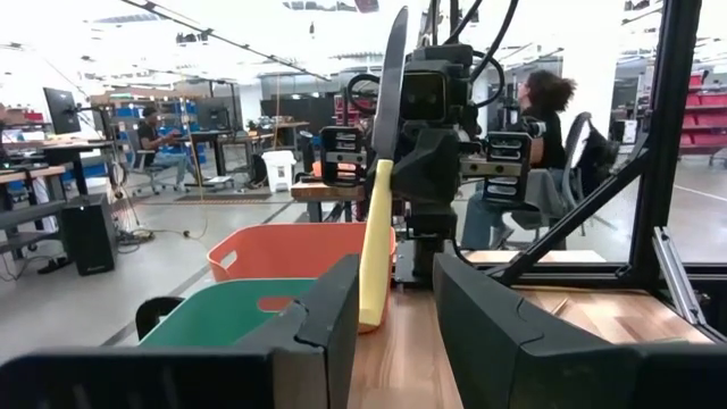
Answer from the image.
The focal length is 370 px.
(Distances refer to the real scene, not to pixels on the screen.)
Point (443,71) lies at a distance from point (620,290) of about 542 millimetres.
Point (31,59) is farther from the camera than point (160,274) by 1329 millimetres.
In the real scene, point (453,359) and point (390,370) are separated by 403 millimetres, point to point.
